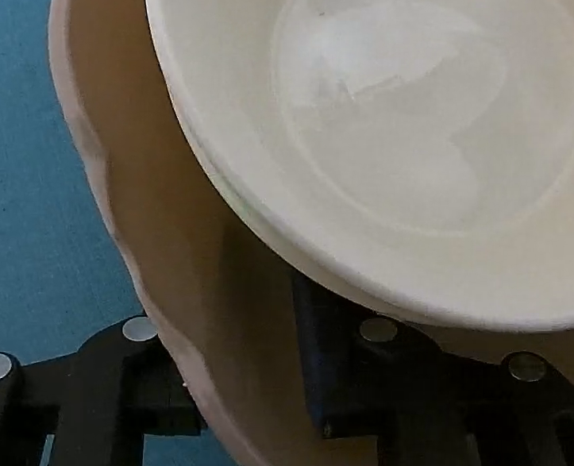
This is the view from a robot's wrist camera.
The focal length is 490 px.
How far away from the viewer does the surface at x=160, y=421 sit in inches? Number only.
3.0

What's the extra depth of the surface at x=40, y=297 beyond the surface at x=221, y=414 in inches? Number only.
2.5

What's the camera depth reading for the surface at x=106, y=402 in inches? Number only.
2.6

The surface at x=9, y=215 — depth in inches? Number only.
5.5

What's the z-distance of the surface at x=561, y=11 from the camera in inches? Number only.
4.3

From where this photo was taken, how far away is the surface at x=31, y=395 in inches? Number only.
2.8

